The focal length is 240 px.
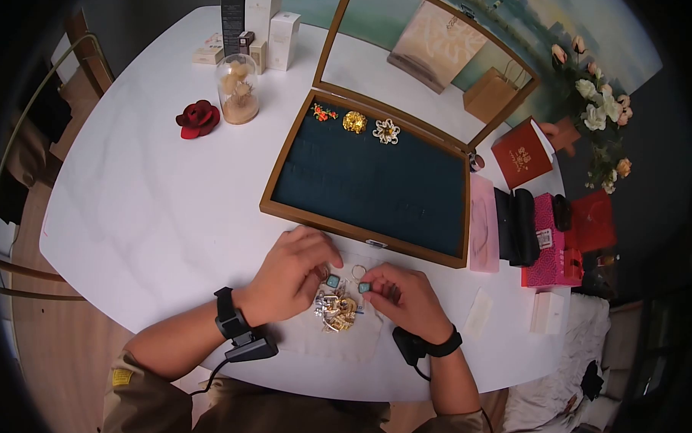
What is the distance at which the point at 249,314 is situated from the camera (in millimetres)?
242

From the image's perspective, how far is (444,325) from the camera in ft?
0.906

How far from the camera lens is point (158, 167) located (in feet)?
1.012

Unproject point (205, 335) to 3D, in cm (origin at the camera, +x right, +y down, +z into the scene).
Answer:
(-16.4, 13.4, 21.1)

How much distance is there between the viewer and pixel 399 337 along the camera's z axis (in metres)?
0.306

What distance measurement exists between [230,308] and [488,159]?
646 millimetres

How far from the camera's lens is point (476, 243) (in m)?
0.406

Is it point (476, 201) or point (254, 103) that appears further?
point (476, 201)

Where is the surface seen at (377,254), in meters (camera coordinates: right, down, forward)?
(0.049, 0.059, 0.361)

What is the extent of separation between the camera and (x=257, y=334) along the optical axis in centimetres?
25.2

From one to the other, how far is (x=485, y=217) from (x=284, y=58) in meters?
0.527

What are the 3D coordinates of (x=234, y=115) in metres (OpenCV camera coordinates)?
(-0.193, -0.178, 0.350)

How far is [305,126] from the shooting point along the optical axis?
0.369 metres

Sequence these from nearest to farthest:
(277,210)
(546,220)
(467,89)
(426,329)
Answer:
(426,329) < (277,210) < (546,220) < (467,89)

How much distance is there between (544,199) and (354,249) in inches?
18.73

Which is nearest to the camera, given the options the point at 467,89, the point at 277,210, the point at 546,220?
the point at 277,210

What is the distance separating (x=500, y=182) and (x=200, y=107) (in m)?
0.678

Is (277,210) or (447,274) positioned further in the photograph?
(447,274)

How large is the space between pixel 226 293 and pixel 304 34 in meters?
0.553

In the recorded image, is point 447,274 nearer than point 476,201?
Yes

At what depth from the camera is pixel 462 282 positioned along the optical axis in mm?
394

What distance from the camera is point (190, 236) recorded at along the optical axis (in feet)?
0.963

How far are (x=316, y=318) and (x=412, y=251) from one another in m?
0.178
